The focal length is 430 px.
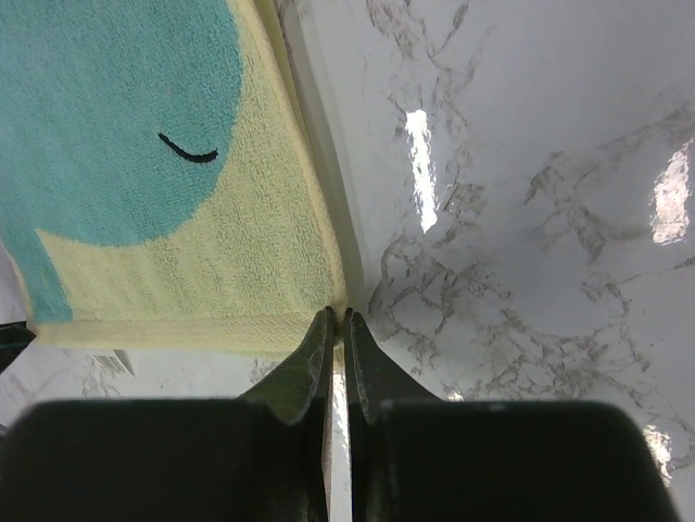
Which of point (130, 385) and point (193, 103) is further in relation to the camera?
point (130, 385)

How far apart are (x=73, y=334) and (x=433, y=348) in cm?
22.9

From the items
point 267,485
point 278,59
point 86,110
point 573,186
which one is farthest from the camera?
point 86,110

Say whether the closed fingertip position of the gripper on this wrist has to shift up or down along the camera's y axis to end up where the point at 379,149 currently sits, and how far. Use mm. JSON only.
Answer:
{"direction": "up", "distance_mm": 54}

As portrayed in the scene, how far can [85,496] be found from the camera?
0.100 ft

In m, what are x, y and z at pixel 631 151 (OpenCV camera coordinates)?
(0.065, -0.025, 0.095)

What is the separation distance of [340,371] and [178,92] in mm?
117

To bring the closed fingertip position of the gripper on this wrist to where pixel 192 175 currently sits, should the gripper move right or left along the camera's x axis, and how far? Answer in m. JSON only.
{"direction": "left", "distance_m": 0.056}

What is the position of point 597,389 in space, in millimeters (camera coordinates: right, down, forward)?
(71, 36, 119)

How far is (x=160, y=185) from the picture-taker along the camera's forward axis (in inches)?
6.78

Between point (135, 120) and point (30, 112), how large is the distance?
74 mm

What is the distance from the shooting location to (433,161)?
0.390ft

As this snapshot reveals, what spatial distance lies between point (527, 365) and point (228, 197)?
116 mm

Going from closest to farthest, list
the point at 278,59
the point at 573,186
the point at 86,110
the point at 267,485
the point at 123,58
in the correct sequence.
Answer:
1. the point at 267,485
2. the point at 573,186
3. the point at 278,59
4. the point at 123,58
5. the point at 86,110

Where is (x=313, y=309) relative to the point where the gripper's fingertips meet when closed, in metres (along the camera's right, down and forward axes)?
(-0.010, -0.003, 0.008)

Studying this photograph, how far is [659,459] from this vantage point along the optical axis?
0.12 meters

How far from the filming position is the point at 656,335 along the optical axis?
0.11 meters

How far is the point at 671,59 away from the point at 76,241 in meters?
0.25

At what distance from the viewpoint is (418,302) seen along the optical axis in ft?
0.46

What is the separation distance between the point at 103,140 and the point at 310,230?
106 millimetres

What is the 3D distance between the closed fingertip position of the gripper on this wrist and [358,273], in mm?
18

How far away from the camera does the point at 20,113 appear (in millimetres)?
201

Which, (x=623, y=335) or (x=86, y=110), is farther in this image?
(x=86, y=110)

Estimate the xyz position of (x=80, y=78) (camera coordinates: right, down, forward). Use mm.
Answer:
(-108, -75, 172)

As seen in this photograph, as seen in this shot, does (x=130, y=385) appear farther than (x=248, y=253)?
Yes

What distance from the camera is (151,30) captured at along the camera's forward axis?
5.64 inches

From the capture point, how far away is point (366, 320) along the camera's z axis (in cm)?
15.2
